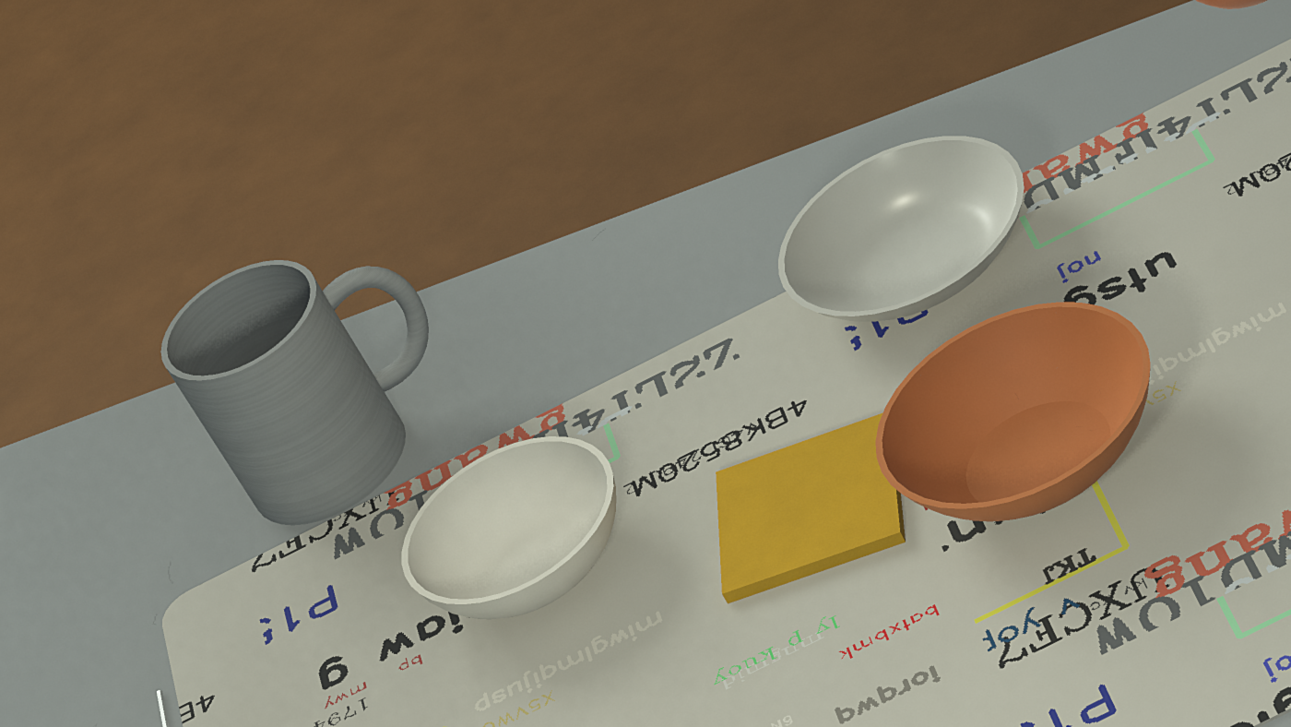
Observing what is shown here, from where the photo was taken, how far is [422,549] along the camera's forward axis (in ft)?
6.879

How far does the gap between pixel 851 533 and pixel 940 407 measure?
0.067m

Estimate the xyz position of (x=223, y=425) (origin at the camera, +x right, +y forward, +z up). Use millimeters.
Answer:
(-191, 2162, -28)

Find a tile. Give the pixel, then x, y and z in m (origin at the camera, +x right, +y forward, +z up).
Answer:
(805, 510), at (0.068, 2.035, -0.063)

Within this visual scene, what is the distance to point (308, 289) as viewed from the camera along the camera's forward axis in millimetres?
2186

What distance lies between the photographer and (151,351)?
3.676 metres

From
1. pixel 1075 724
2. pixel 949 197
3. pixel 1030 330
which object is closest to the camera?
pixel 1075 724

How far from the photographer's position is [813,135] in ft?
11.540

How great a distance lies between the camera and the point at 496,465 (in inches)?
83.25

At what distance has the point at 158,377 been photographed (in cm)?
364.4

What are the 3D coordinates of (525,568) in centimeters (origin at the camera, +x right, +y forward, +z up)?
(-5.3, 209.0, -9.0)

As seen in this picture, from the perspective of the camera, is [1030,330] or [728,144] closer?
[1030,330]

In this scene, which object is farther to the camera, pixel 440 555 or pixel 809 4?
pixel 809 4

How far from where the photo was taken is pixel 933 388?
6.655 ft

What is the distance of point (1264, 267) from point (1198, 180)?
0.256 feet

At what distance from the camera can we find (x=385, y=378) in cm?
220.7

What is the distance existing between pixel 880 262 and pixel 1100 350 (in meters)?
0.167

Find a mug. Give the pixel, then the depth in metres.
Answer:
[293, 385], 2.148 metres

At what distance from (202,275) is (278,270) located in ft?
5.069
